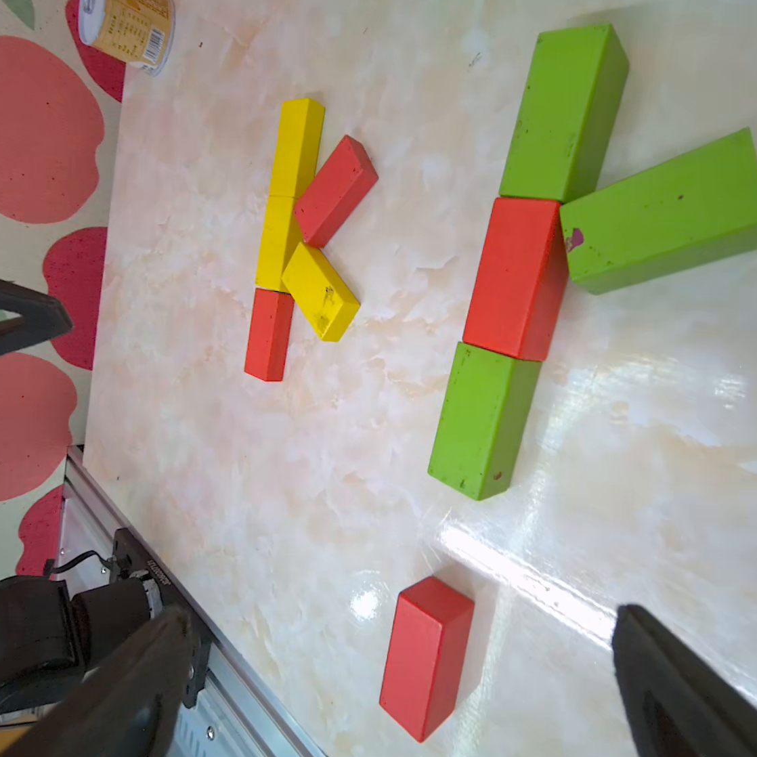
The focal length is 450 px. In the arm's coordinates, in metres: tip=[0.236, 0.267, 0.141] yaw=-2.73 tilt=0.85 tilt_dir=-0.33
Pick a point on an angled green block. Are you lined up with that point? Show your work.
Angled green block: pixel (494, 382)
Where the gripper would land, going straight down: (595, 522)
Gap right in the picture ≈ -0.032 m
Gap up in the picture ≈ 0.057 m
Picture right, in the arm's axes = (cos(yaw), sin(yaw)) = (cos(-2.73), sin(-2.73)) = (-0.916, -0.400)
Picture up, in the arm's axes = (-sin(yaw), cos(yaw)) = (0.400, -0.916)
Move = gap right × picture right + gap up × picture up = -0.032 × (-0.916, -0.400) + 0.057 × (0.400, -0.916) = (0.052, -0.039) m
New position = tip + move = (0.236, 0.267) + (0.052, -0.039) = (0.288, 0.228) m
Length of the move = √(0.052² + (-0.039)²) = 0.065 m
Lined up (within 0.02 m)? 0.065 ≥ 0.02, so no
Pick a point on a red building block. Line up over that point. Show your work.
Red building block: pixel (345, 179)
Where the gripper would land, going straight down: (595, 522)
Gap right in the picture ≈ -0.139 m
Gap up in the picture ≈ 0.179 m
Picture right, in the arm's axes = (cos(yaw), sin(yaw)) = (cos(-2.73), sin(-2.73)) = (-0.916, -0.400)
Picture up, in the arm's axes = (-sin(yaw), cos(yaw)) = (0.400, -0.916)
Move = gap right × picture right + gap up × picture up = -0.139 × (-0.916, -0.400) + 0.179 × (0.400, -0.916) = (0.199, -0.108) m
New position = tip + move = (0.236, 0.267) + (0.199, -0.108) = (0.435, 0.159) m
Length of the move = √(0.199² + (-0.108)²) = 0.226 m
Already lined up (within 0.02 m)? 0.226 ≥ 0.02, so no
